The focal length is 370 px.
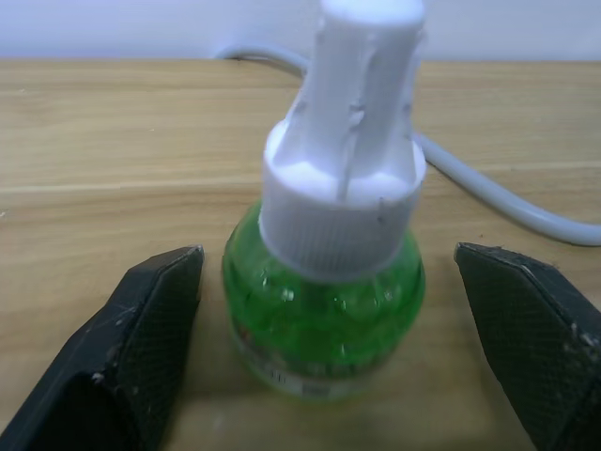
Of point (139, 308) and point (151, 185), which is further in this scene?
point (151, 185)

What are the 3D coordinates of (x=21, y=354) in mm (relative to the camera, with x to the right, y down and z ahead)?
(-66, 30, 86)

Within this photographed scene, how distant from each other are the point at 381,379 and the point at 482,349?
0.03 metres

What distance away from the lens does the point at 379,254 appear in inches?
2.40

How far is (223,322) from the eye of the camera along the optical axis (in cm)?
9.0

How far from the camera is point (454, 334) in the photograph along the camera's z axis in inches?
3.49

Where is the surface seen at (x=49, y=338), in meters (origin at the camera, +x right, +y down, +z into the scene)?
(-0.061, 0.028, 0.089)

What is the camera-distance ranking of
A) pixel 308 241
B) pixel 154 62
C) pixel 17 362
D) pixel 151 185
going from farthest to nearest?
pixel 154 62 → pixel 151 185 → pixel 17 362 → pixel 308 241

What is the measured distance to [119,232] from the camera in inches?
4.42

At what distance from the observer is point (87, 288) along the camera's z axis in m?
0.10

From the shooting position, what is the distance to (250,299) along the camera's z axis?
2.87 inches

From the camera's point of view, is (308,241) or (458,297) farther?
(458,297)

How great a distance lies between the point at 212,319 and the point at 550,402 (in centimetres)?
7.1

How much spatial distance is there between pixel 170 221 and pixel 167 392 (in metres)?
0.06

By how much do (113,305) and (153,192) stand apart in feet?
0.21

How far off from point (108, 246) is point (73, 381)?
0.199 feet

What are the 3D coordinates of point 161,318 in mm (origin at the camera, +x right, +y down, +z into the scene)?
(-27, 18, 71)

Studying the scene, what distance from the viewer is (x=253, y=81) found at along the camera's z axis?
17.9 cm

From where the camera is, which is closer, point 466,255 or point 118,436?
point 118,436

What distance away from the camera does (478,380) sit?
8.3 centimetres

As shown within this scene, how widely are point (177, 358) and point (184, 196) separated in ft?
0.20

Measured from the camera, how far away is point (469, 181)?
0.431ft

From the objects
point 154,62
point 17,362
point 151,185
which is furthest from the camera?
point 154,62
